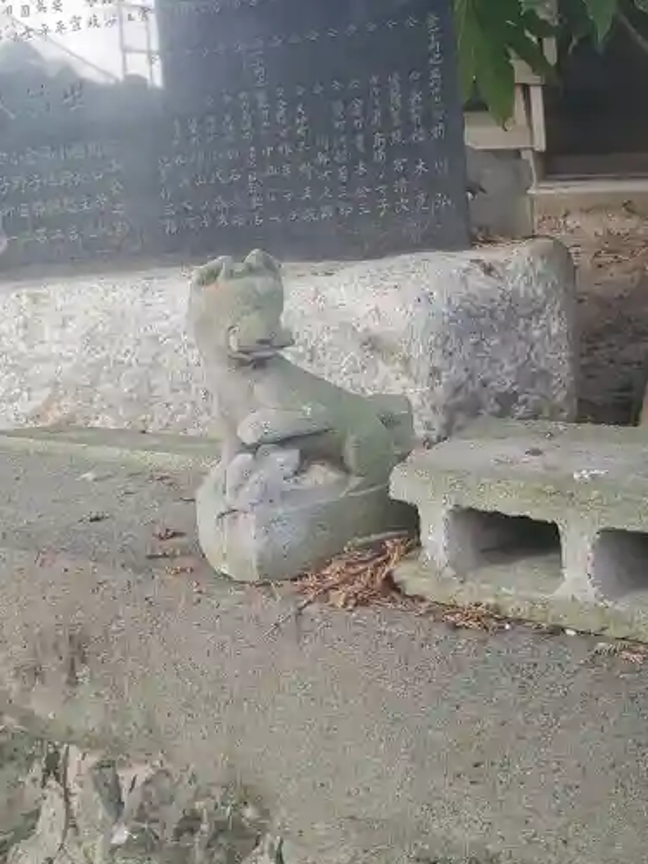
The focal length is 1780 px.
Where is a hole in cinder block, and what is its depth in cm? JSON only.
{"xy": [505, 548], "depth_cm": 173.0}
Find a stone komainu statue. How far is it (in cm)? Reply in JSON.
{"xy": [285, 424], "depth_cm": 175.8}
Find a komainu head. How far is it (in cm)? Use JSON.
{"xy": [239, 306], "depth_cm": 173.3}
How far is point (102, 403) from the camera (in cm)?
240.6
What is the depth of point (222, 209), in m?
2.360
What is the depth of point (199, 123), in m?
2.345
